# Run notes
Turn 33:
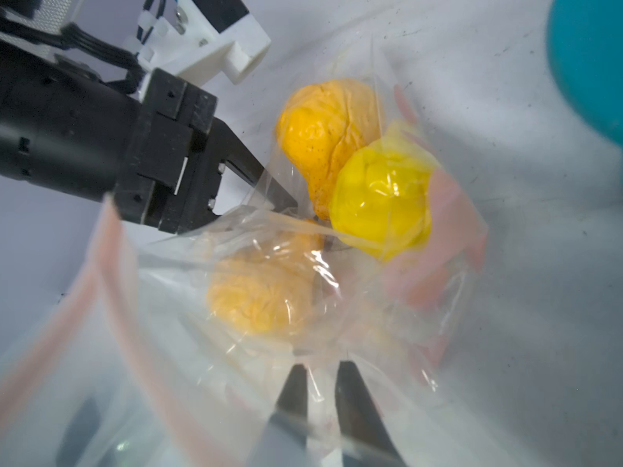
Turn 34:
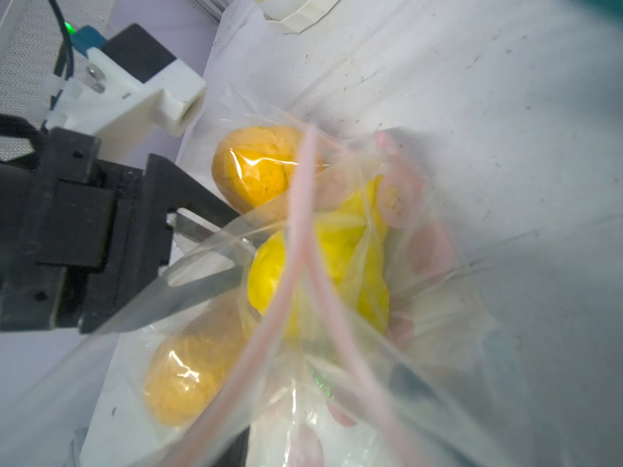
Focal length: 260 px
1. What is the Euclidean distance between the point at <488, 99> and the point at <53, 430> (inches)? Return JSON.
{"estimate_in": 26.0}
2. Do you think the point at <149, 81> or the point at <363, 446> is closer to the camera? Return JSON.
{"estimate": "point at <363, 446>"}
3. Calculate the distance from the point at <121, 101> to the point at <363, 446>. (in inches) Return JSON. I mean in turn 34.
{"estimate_in": 7.8}
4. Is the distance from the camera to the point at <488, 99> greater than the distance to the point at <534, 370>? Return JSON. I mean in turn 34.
{"estimate": true}
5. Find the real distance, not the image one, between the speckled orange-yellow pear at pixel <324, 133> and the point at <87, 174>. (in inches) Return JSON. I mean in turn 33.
{"estimate_in": 4.6}
